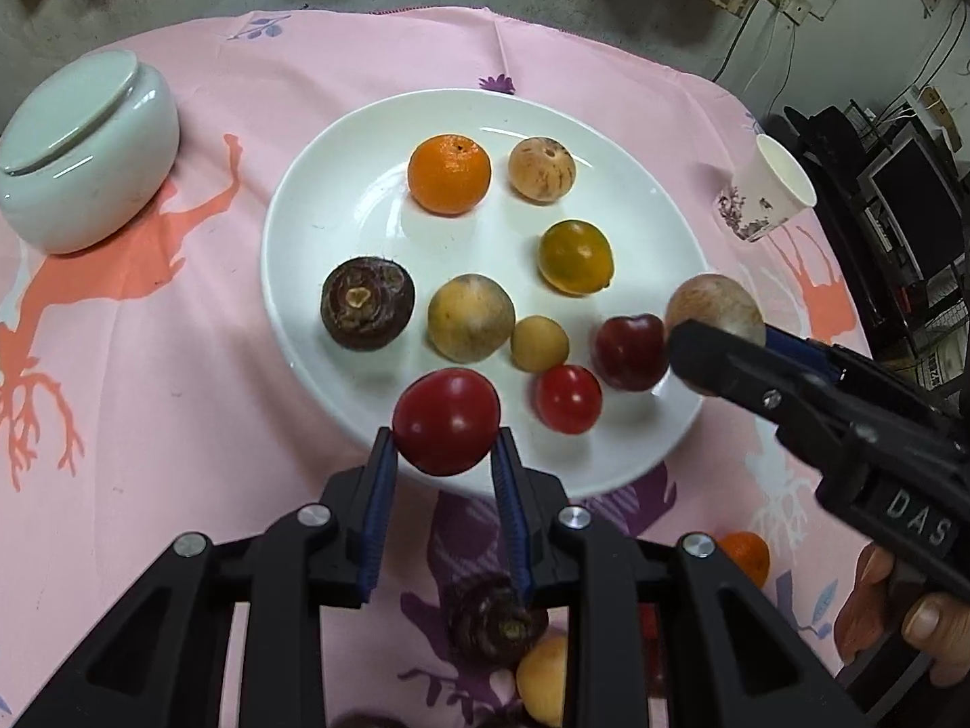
Prompt: If the red cherry tomato at pixel 446,422 were in the middle of the frame, which direction, left or right, would the camera turn to put the brown fruit at pixel 714,309 there instead?
Response: Right

Prompt: Suppose the brown fruit at pixel 714,309 gets towed away from the red cherry tomato at pixel 446,422. Which side of the brown fruit at pixel 714,309 is at the back, left or right?
Response: Left

Prompt: Is the part of the pink cloth at pixel 104,377 lost if only the right half of the frame is kept?
Response: Yes

Prompt: Which side, right or left, should the arm veer to deliberately nudge the pink cloth at pixel 104,377?
Response: Left

